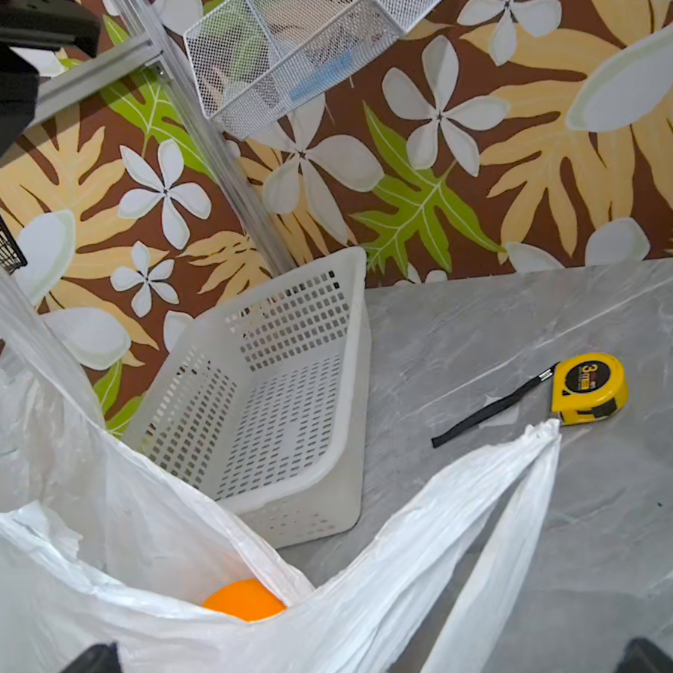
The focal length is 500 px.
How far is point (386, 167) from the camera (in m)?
0.670
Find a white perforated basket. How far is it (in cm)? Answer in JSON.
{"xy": [252, 407], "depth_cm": 64.8}
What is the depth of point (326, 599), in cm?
19.4
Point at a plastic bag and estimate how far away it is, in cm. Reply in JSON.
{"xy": [72, 572], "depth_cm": 23.8}
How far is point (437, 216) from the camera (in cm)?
68.3
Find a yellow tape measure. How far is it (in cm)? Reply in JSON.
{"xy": [591, 388], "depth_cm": 39.4}
